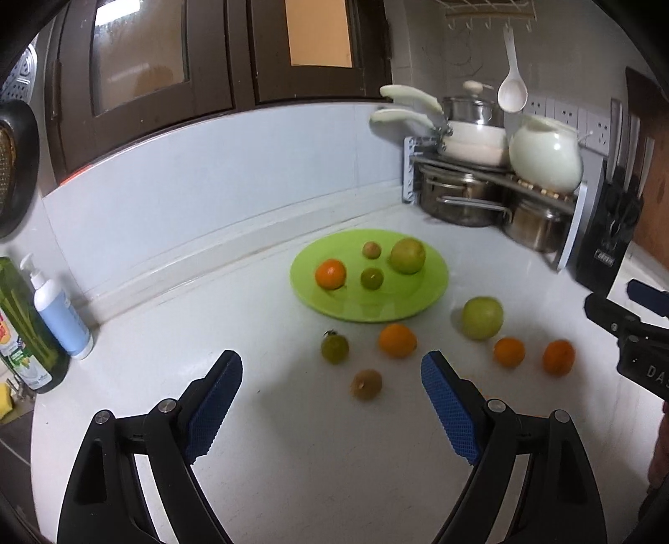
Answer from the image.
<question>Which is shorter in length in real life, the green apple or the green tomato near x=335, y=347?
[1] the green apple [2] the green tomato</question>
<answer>2</answer>
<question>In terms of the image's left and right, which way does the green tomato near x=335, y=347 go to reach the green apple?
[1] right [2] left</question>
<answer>1</answer>
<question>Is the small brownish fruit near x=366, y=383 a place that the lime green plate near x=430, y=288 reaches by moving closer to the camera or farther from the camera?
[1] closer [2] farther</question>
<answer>1</answer>
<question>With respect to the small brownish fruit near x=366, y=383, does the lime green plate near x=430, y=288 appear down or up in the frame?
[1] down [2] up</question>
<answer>2</answer>
